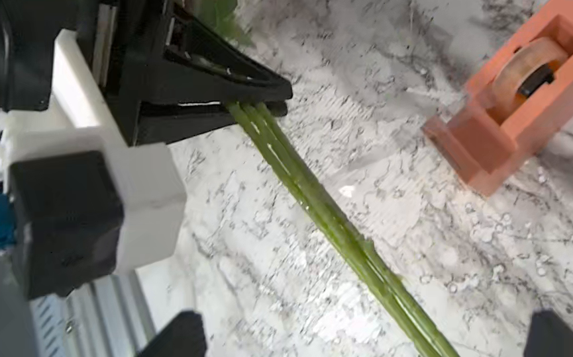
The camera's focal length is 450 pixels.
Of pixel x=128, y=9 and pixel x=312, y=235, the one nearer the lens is pixel x=128, y=9.
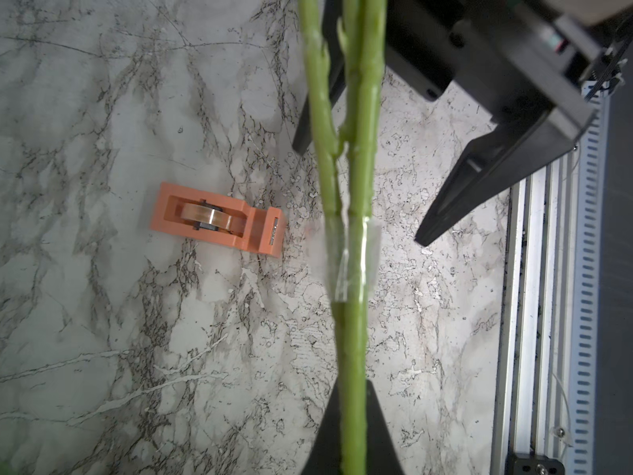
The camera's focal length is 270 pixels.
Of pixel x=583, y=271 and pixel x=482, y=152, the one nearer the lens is pixel x=482, y=152.
